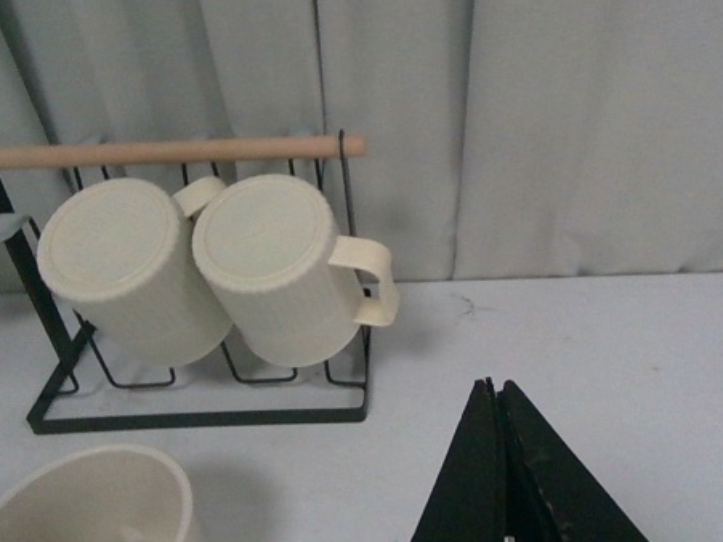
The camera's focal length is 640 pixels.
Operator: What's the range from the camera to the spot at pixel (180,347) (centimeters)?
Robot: 38.8
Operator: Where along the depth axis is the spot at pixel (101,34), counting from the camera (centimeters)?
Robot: 39.7
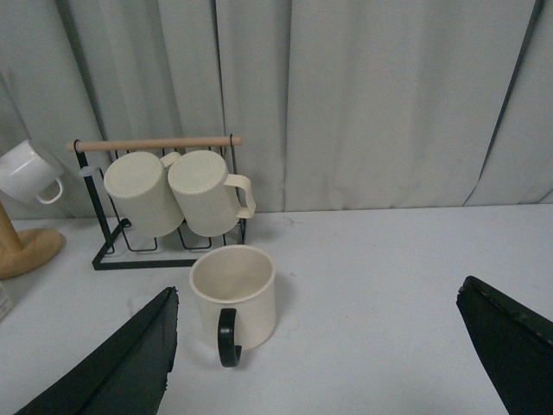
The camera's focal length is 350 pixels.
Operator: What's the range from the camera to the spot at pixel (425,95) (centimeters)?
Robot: 51.6
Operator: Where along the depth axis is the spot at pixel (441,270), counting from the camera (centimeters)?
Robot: 50.3
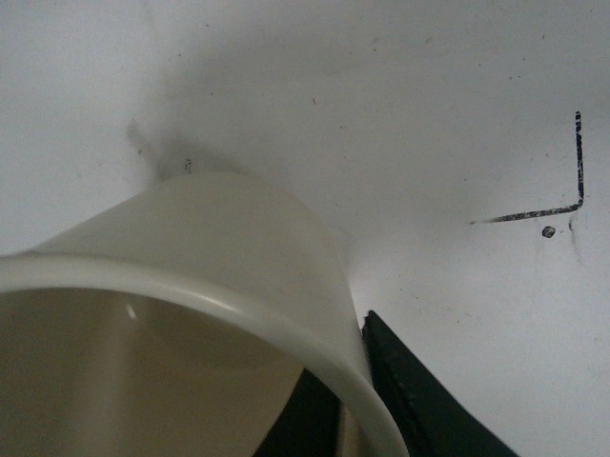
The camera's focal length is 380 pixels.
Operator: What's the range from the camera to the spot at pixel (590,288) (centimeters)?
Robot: 14.6
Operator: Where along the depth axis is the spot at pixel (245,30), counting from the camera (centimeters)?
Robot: 13.9
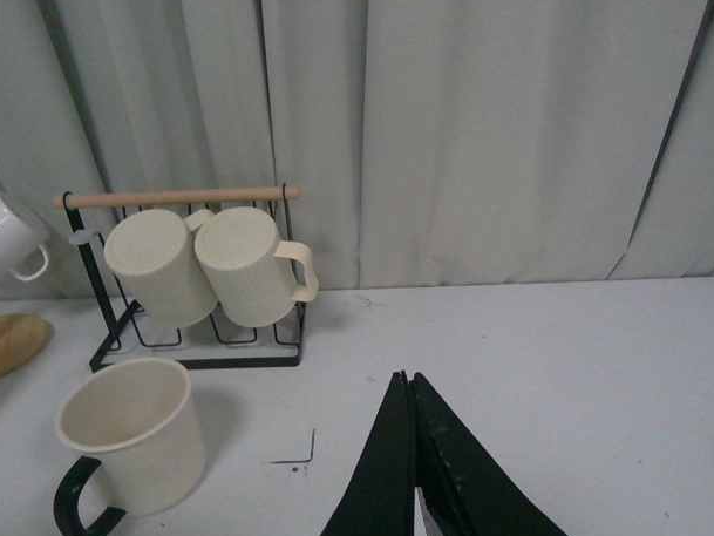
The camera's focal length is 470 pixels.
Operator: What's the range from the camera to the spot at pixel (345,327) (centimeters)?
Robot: 56.4
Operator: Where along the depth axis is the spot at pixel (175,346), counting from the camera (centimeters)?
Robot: 52.8
